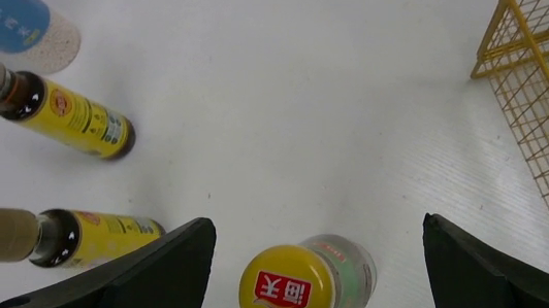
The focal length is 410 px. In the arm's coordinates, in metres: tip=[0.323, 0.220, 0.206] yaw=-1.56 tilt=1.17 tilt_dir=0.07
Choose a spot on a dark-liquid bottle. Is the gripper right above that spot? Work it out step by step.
Dark-liquid bottle: at (35, 102)
Where the gripper would land: (333, 239)
Error right in the picture ≈ -0.204 m
Error up in the picture ≈ 0.099 m
Picture right, in the arm's axes = (cos(yaw), sin(yaw)) = (cos(-1.56), sin(-1.56)) = (0.011, -1.000)
Picture up, in the arm's axes = (-sin(yaw), cos(yaw)) = (1.000, 0.011)
Move = error right × picture right + error up × picture up = -0.204 × (0.011, -1.000) + 0.099 × (1.000, 0.011) = (0.097, 0.205) m
New position = tip + move = (0.323, 0.220) + (0.097, 0.205) = (0.420, 0.425) m
Distance to move = √(0.097² + 0.205²) = 0.227 m
Lined up (within 0.02 m)? 0.227 ≥ 0.02, so no
